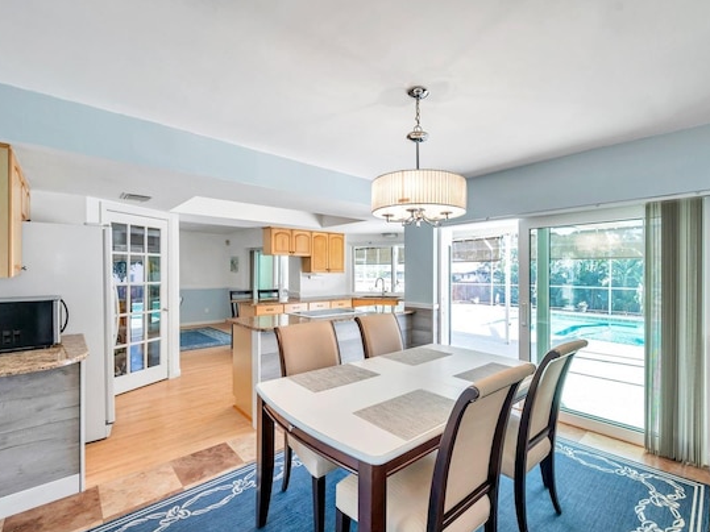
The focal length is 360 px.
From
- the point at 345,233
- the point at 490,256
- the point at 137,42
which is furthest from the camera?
the point at 345,233

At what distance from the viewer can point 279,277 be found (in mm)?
7398

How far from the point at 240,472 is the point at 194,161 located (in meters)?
2.16

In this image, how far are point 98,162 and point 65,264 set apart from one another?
3.48ft

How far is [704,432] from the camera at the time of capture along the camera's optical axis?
2.32 meters

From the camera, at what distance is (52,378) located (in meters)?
2.28

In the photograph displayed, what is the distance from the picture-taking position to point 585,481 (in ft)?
7.29

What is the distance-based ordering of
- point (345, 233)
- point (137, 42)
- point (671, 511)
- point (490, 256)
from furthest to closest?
1. point (345, 233)
2. point (490, 256)
3. point (671, 511)
4. point (137, 42)

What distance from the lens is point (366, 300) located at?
6.68 metres

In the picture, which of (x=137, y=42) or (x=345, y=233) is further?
(x=345, y=233)

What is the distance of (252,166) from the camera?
291 cm

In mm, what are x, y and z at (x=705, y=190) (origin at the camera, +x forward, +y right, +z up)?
(2244, 2360, 510)

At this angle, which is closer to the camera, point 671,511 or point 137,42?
point 137,42

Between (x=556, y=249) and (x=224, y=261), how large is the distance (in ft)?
24.3

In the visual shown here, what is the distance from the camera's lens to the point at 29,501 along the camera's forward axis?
2.18 m

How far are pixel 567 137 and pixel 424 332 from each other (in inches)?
95.9

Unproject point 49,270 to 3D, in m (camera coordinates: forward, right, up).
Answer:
(2.90, -2.30, -0.03)

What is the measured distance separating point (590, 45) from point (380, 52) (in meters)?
0.91

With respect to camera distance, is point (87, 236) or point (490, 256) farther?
point (490, 256)

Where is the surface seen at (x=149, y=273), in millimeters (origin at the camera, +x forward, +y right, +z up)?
(4375, -2371, -84)

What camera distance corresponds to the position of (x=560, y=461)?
8.09ft

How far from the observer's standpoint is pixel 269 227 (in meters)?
6.04

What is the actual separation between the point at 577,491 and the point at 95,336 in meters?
3.70
